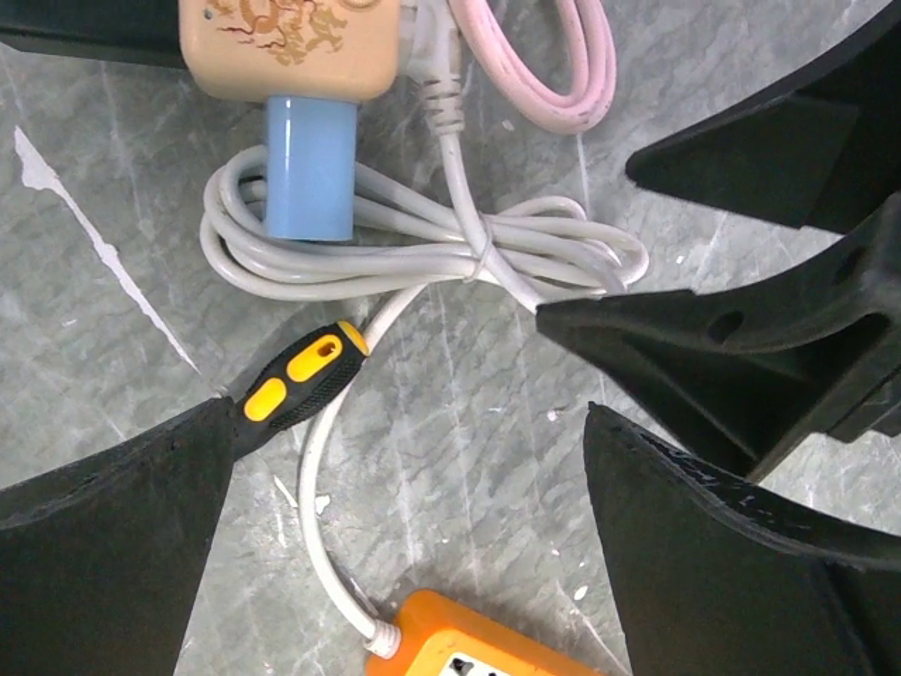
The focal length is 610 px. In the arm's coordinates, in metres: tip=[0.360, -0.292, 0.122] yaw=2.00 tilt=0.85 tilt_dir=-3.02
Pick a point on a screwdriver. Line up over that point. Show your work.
Screwdriver: at (303, 379)
Where the gripper would land: (345, 370)
Offset right in the picture ≈ -0.016 m
Offset up in the picture ≈ -0.003 m
Picture right, in the arm's axes = (cos(yaw), sin(yaw)) = (cos(2.00), sin(2.00)) = (-0.416, 0.909)
Picture up, in the arm's axes = (-sin(yaw), cos(yaw)) = (-0.909, -0.416)
Move = offset right × picture right + offset up × picture up = -0.016 × (-0.416, 0.909) + (-0.003) × (-0.909, -0.416) = (0.009, -0.013) m
New position = tip + move = (0.360, -0.292) + (0.009, -0.013) = (0.369, -0.305) m
Length of the move = √(0.009² + (-0.013)²) = 0.016 m
Lined up already (within 0.02 m)? 0.016 < 0.02, so yes
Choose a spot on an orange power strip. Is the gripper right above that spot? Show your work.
Orange power strip: at (456, 644)
Where the gripper would land: (345, 370)
Offset right in the picture ≈ 0.046 m
Offset up in the picture ≈ -0.117 m
Picture right, in the arm's axes = (cos(yaw), sin(yaw)) = (cos(2.00), sin(2.00)) = (-0.416, 0.909)
Picture up, in the arm's axes = (-sin(yaw), cos(yaw)) = (-0.909, -0.416)
Move = offset right × picture right + offset up × picture up = 0.046 × (-0.416, 0.909) + (-0.117) × (-0.909, -0.416) = (0.087, 0.090) m
New position = tip + move = (0.360, -0.292) + (0.087, 0.090) = (0.447, -0.202) m
Length of the move = √(0.087² + 0.090²) = 0.125 m
Lined up (within 0.02 m)? 0.125 ≥ 0.02, so no
